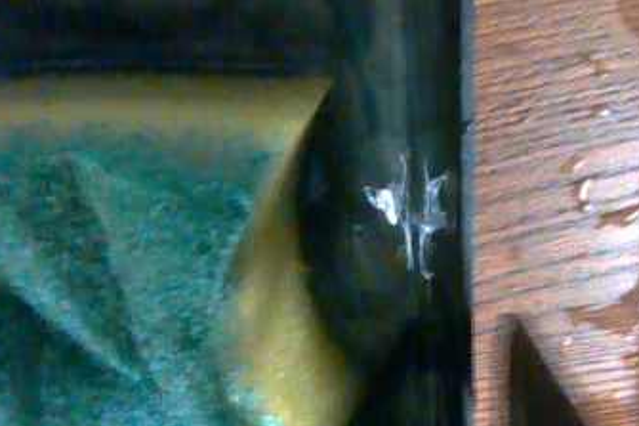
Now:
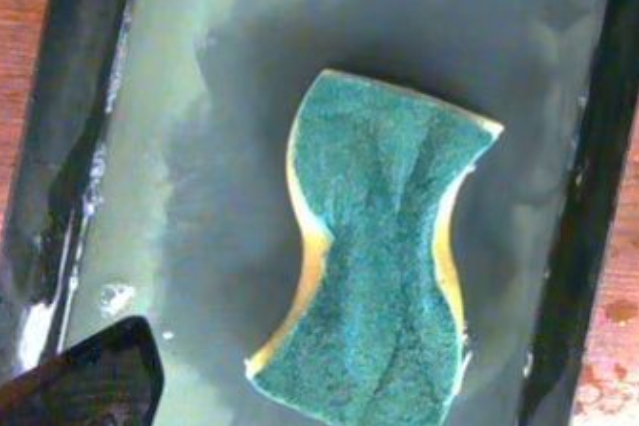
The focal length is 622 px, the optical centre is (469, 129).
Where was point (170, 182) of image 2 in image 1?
out of view
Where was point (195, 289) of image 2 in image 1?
out of view
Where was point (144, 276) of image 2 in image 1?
out of view
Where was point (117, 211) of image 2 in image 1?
out of view
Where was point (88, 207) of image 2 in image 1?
out of view
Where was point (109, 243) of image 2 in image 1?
out of view
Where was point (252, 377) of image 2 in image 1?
out of view
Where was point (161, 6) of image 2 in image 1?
out of view
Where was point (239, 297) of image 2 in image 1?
out of view
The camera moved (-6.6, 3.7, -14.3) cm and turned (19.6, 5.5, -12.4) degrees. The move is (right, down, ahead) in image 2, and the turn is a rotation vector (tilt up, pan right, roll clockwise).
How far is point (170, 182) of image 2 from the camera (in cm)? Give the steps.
Same point in image 1: out of view, so can't triangulate
Depth by eye ≈ 22.5 cm
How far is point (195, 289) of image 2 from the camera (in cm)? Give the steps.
Same point in image 1: out of view, so can't triangulate
Depth by eye ≈ 22.7 cm
